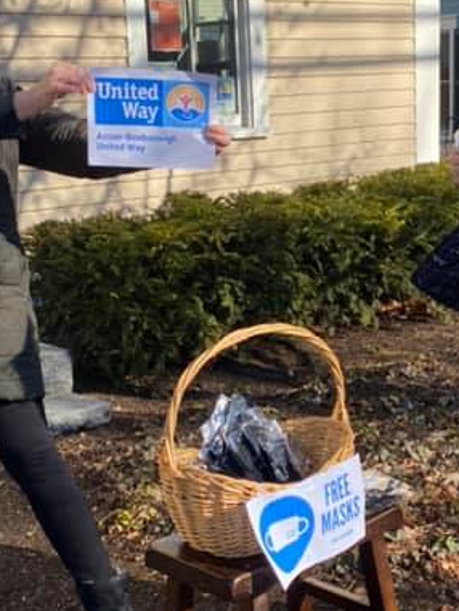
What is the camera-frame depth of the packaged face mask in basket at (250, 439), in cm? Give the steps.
Opposite edges: (199, 459), (298, 459)
True size parallel to the image plane ≈ 20.6 cm
Size in pixels = 298 − 199 = 99 px
Focal length ≈ 1190 px
Distance from the camera = focal length × true size / size in pixels = 1190 × 20.6 / 99 = 247.6 cm
